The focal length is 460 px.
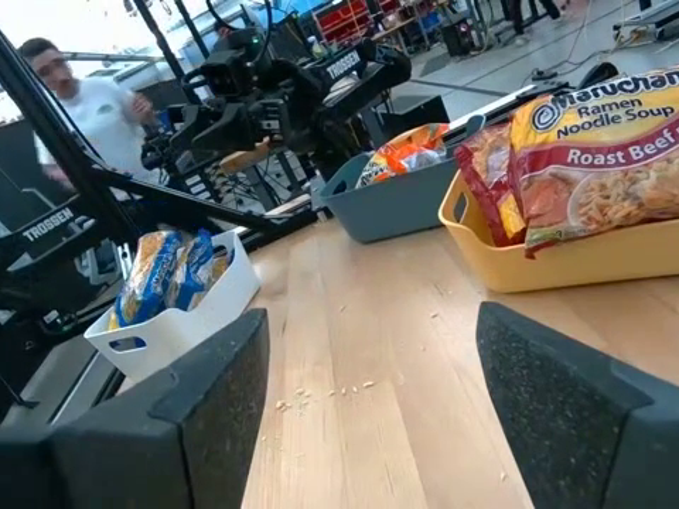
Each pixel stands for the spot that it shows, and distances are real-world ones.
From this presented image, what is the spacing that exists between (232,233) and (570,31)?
4156 millimetres

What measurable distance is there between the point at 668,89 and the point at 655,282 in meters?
0.129

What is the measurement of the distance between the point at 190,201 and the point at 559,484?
667mm

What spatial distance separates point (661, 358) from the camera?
272 millimetres

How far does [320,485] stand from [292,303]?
0.862 feet

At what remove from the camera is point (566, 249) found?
1.074 ft

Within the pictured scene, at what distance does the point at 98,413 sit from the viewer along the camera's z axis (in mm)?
61

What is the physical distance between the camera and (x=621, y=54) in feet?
10.918

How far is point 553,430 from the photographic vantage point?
74 mm

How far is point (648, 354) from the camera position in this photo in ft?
0.914

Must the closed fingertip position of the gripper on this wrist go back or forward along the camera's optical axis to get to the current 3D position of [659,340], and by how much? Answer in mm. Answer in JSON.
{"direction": "forward", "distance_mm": 174}

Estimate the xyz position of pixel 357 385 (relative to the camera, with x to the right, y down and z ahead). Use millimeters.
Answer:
(14, 104, 365)

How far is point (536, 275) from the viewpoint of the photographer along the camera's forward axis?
354mm

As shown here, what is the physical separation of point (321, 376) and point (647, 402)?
1.143 ft

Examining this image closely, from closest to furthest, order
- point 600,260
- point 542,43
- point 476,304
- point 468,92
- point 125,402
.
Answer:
point 125,402 < point 600,260 < point 476,304 < point 468,92 < point 542,43

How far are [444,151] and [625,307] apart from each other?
28.0cm

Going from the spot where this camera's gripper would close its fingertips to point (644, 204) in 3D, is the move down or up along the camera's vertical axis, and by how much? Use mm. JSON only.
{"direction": "up", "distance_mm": 50}

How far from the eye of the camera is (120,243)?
26.59 inches

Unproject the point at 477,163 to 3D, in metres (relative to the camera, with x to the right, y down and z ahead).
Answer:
(0.117, -0.078, 0.393)

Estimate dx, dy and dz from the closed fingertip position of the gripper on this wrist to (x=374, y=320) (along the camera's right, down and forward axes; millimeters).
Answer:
(25, 43, 324)

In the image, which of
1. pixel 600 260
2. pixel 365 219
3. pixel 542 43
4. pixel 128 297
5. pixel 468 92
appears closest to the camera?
pixel 600 260

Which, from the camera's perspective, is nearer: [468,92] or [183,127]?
[183,127]

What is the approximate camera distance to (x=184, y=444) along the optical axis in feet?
0.205

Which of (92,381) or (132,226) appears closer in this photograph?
(92,381)

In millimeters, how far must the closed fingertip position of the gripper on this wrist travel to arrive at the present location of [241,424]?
38

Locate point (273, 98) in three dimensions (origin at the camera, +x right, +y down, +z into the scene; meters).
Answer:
(-0.083, -0.196, 0.572)

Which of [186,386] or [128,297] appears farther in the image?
[128,297]
